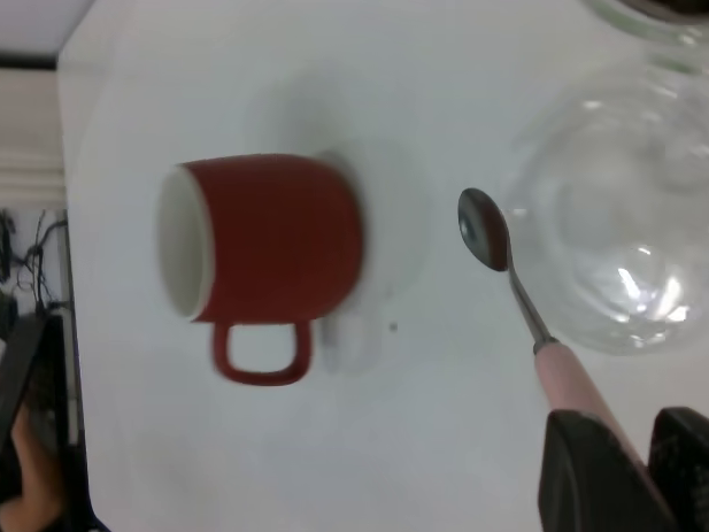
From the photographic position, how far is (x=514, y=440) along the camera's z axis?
0.949 ft

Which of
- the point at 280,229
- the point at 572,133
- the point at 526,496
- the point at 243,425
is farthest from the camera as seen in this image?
the point at 243,425

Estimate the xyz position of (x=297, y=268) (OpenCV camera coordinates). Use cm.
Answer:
(-2.8, 0.1, 33.7)

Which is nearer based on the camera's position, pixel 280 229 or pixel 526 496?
pixel 526 496

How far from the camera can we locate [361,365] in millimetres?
375

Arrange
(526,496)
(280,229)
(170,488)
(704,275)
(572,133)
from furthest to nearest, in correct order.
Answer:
(170,488) > (280,229) > (526,496) > (572,133) > (704,275)

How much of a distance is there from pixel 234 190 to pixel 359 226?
0.226 ft

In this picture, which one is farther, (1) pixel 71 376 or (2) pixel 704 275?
(1) pixel 71 376

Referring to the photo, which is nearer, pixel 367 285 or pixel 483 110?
pixel 483 110

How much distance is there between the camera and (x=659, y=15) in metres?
0.151

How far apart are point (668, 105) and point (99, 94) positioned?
2.086 ft

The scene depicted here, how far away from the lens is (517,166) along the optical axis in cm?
27.4

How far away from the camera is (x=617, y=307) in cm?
24.4

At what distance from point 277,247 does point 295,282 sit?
0.022 m

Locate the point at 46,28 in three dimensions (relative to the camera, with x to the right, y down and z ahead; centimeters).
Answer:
(-34.3, -26.5, 78.5)

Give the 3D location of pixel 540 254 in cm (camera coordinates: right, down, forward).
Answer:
(7.1, -0.4, 26.8)

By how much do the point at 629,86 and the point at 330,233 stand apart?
0.519 feet

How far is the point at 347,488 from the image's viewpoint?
39.5cm

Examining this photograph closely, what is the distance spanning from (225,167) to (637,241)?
0.624 ft

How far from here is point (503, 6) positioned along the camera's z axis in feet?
0.894

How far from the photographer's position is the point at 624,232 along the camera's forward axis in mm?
238

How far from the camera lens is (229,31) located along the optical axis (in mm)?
470

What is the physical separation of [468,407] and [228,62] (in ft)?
0.962
